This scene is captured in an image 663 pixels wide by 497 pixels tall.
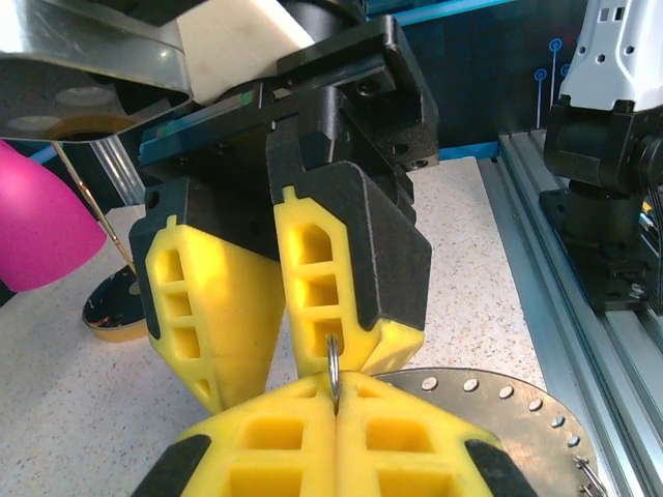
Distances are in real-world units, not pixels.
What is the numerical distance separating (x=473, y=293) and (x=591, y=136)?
0.169 metres

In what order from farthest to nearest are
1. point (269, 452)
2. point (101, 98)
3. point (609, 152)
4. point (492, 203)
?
1. point (492, 203)
2. point (609, 152)
3. point (101, 98)
4. point (269, 452)

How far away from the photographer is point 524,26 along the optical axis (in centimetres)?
57.0

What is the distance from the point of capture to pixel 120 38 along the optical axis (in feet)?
0.232

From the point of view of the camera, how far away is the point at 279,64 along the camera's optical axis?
0.106m

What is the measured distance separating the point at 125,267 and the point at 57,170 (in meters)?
0.301

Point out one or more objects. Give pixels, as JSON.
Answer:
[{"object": "keyring", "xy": [334, 375]}]

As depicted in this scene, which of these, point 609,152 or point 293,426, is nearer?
point 293,426

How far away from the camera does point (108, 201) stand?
31.96 inches

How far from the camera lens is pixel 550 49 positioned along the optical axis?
58.1cm

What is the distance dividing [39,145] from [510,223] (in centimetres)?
75.3

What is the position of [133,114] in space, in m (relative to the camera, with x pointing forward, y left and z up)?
(0.100, 0.050, 0.034)

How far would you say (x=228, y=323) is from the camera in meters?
0.126

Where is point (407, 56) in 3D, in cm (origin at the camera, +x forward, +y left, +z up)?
(10.3, -2.0, 4.9)

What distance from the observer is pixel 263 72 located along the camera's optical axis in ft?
0.362

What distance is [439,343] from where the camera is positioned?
356 millimetres

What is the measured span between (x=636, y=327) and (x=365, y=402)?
346 mm

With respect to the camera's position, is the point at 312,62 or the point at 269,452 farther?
the point at 312,62
